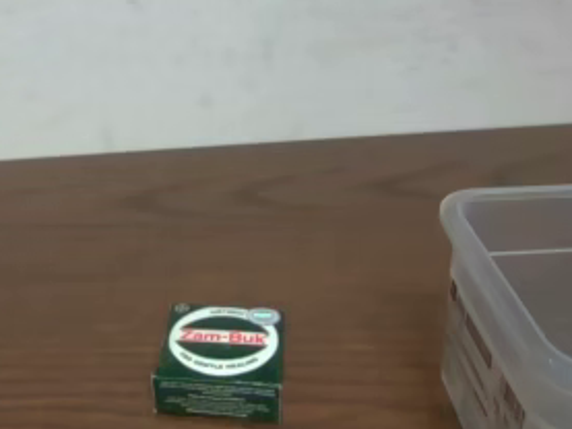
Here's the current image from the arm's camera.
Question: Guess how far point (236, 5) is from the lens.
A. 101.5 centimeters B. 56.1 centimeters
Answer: B

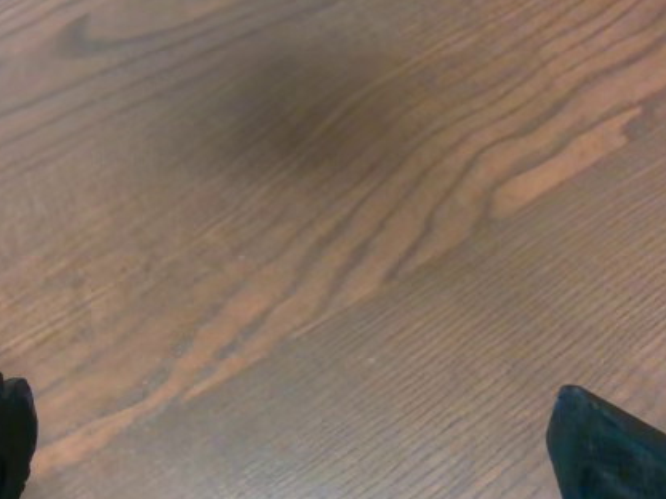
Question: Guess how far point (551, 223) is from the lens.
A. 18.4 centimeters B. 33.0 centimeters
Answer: B

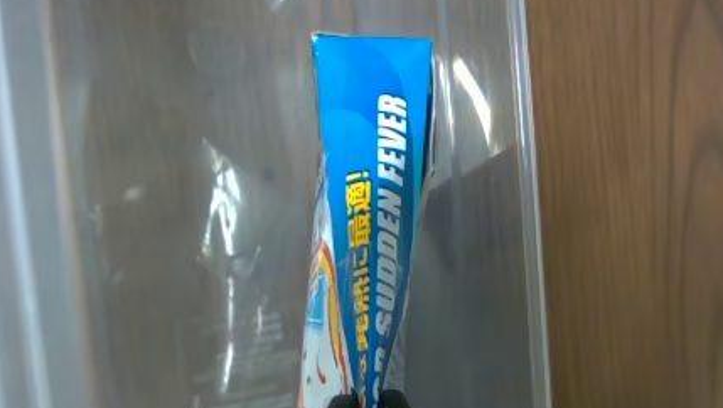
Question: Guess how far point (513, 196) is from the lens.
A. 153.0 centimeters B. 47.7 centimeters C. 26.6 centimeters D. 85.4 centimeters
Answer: C

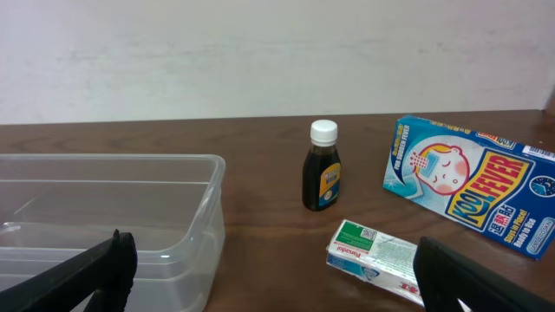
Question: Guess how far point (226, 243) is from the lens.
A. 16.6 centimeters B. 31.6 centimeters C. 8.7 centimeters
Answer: B

